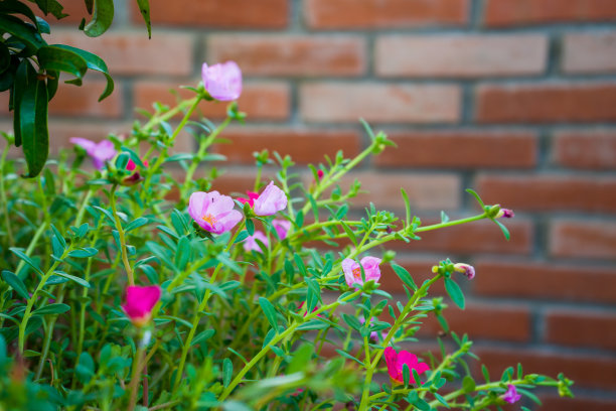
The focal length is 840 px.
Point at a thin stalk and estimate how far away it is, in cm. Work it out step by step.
Pixel: (121, 237)
Edge pixels: (112, 187), (131, 284)
Span in the image = √((131 − 112)² + (284 − 187)²) = 99 px
Real span ≈ 5.5 cm
Distance = focal length × real span / span in the image = 840 × 5.5 / 99 = 46.7 cm
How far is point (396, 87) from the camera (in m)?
1.198
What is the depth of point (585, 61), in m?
1.154
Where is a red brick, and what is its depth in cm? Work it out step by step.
Pixel: (461, 54)
Edge pixels: (374, 58), (546, 54)
Span in the image = √((546 − 374)² + (58 − 54)²) = 172 px
Real span ≈ 23.9 cm
Distance = focal length × real span / span in the image = 840 × 23.9 / 172 = 116.7 cm
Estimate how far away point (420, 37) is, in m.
1.181
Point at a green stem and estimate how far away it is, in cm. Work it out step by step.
Pixel: (201, 308)
Edge pixels: (173, 385), (244, 220)
Span in the image = √((244 − 173)² + (385 − 220)²) = 180 px
Real span ≈ 10.9 cm
Distance = focal length × real span / span in the image = 840 × 10.9 / 180 = 50.9 cm
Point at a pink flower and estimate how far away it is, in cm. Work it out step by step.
Pixel: (213, 212)
Edge pixels: (188, 200), (239, 222)
Span in the image = √((239 − 188)² + (222 − 200)²) = 56 px
Real span ≈ 3.2 cm
Distance = focal length × real span / span in the image = 840 × 3.2 / 56 = 48.0 cm
